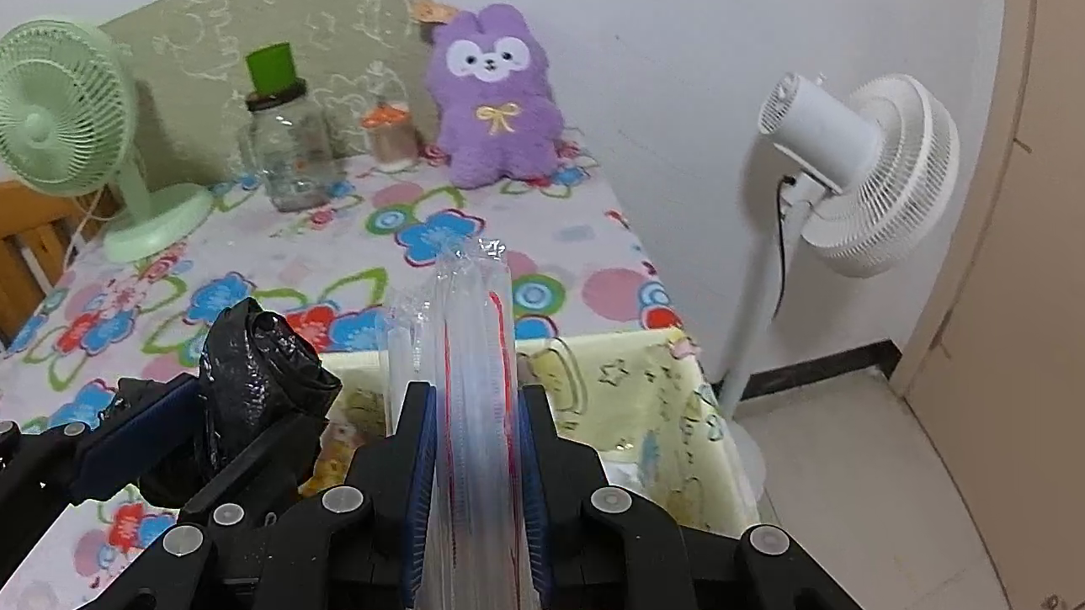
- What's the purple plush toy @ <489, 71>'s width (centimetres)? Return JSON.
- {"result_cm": 12.6}
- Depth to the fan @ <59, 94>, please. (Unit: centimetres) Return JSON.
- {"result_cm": 37.7}
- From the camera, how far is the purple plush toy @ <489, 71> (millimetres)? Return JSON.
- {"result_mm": 531}
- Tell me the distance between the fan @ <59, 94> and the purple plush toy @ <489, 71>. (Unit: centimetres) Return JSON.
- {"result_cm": 46.4}
